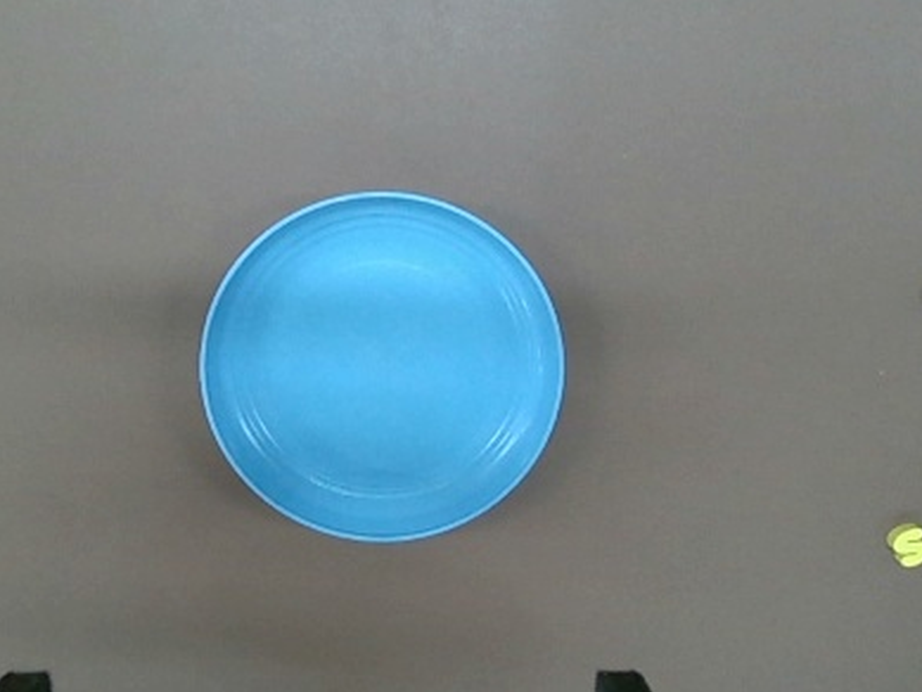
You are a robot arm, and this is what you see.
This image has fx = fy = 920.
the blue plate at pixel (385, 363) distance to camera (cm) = 51.6
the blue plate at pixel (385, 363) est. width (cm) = 19.6
